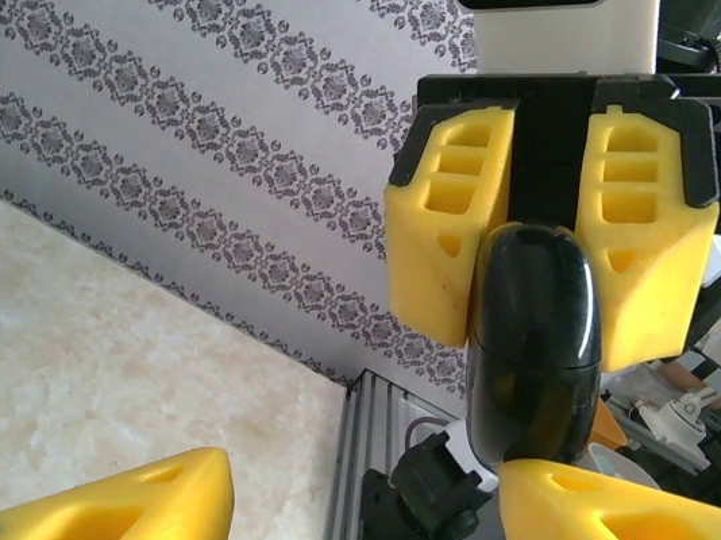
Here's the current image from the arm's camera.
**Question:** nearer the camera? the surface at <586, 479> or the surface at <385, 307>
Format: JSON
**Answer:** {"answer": "surface at <586, 479>"}

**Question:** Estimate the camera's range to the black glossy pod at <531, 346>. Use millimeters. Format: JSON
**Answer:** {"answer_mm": 85}

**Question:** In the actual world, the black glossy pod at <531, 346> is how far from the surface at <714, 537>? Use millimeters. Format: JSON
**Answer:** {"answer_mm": 34}

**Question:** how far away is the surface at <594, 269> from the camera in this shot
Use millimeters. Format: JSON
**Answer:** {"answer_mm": 97}

